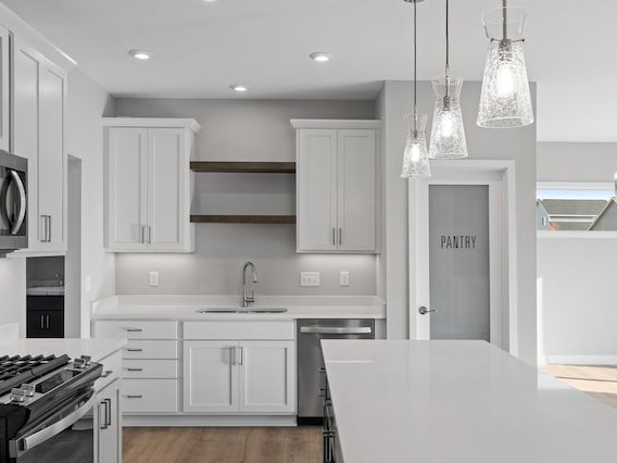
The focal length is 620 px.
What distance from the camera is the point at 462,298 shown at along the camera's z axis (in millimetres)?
4579

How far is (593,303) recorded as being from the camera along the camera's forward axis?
7057 millimetres

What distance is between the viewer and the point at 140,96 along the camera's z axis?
16.3 ft

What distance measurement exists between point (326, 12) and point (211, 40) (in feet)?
2.61

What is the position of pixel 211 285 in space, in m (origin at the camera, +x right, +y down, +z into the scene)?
(-0.79, 0.44, 5.06)

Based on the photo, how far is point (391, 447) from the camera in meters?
1.44

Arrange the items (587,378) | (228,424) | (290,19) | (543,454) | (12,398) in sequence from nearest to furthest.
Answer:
(543,454) < (12,398) < (290,19) < (228,424) < (587,378)

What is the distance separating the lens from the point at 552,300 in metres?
7.07

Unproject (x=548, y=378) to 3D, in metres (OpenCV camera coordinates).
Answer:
(0.88, 0.54, 2.30)

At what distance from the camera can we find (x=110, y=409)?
2.79m

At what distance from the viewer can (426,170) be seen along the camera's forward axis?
256 centimetres

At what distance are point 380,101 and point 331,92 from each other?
39 centimetres

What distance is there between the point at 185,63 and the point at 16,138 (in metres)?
1.69

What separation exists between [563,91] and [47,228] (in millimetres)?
3853

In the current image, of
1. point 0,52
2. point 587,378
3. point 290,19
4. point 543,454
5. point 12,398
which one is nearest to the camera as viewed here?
point 543,454

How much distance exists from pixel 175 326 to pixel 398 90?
7.62 ft

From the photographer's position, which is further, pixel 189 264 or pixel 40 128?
pixel 189 264

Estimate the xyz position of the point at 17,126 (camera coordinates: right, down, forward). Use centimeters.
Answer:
(-123, -44, 262)

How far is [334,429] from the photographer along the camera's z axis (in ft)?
6.44

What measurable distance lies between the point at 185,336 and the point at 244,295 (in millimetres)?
660

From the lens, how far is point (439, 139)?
2129 millimetres

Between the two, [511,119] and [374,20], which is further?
[374,20]

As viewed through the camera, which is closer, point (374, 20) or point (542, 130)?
point (374, 20)
